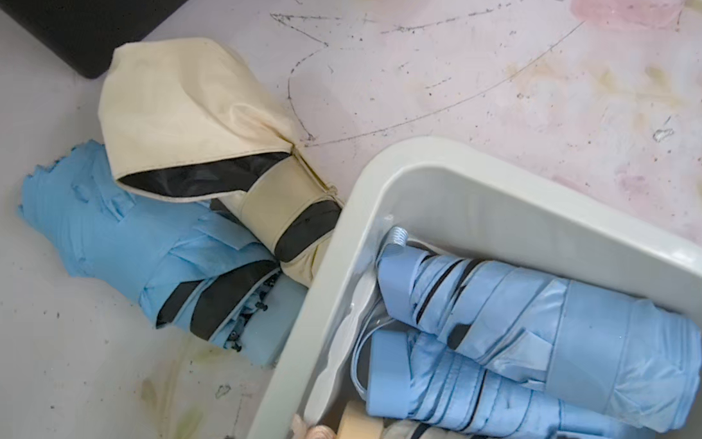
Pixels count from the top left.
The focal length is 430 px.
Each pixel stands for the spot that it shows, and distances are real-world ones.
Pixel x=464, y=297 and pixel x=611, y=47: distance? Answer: 25.4 centimeters
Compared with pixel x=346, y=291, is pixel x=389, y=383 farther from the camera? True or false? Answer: true
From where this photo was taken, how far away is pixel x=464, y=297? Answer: 21.5 centimeters
